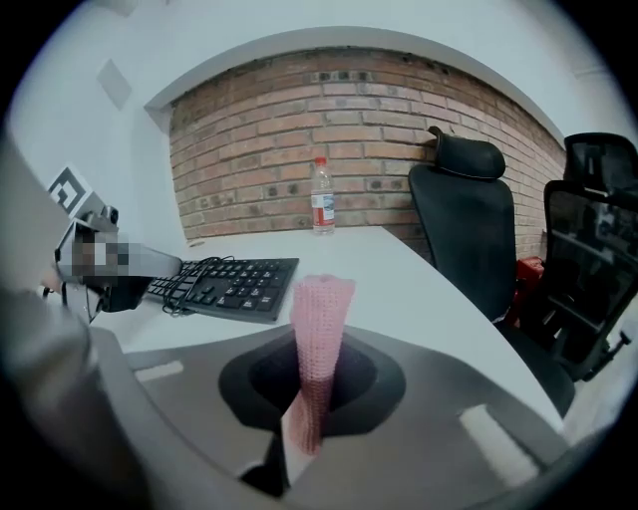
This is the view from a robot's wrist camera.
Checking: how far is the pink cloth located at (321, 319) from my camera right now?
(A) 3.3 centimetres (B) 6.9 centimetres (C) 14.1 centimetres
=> B
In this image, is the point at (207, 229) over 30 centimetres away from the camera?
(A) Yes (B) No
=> A
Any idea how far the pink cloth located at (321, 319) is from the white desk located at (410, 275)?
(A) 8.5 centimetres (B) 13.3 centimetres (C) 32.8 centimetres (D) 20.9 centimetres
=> D
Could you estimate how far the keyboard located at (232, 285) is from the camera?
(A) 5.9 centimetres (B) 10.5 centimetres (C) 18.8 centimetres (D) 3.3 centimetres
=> C
